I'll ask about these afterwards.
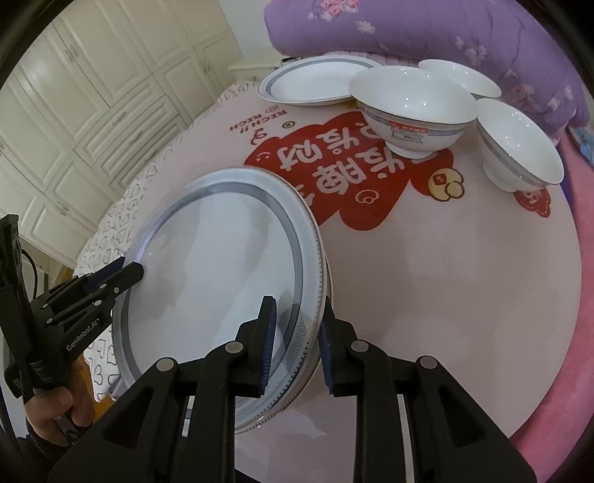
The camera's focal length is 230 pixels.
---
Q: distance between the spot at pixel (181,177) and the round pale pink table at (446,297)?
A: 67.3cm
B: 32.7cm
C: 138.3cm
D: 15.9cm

B: 32.7cm

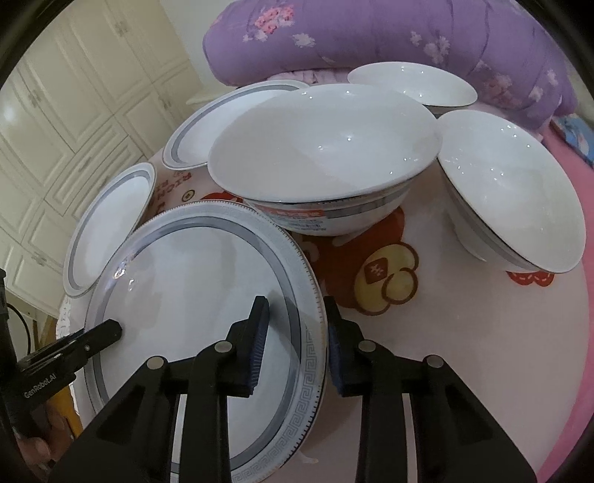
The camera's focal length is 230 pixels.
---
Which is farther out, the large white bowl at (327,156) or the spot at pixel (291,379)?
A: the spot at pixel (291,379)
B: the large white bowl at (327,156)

B: the large white bowl at (327,156)

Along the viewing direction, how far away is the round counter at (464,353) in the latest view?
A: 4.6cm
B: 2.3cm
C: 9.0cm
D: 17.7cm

C: 9.0cm

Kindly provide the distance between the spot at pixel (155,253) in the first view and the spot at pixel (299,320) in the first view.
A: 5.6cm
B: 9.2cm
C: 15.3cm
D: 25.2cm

C: 15.3cm

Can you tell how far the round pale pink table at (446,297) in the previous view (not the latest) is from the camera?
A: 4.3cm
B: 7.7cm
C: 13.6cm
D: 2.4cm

C: 13.6cm

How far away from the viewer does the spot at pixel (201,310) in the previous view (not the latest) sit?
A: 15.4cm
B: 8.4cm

A: 15.4cm

